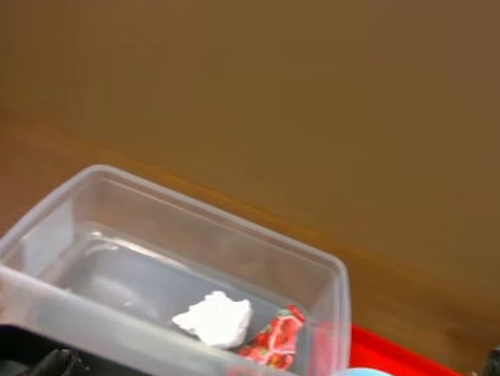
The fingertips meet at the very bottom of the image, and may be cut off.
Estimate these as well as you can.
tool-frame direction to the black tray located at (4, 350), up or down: down
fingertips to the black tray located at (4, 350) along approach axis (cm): 20.0
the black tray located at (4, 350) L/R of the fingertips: left
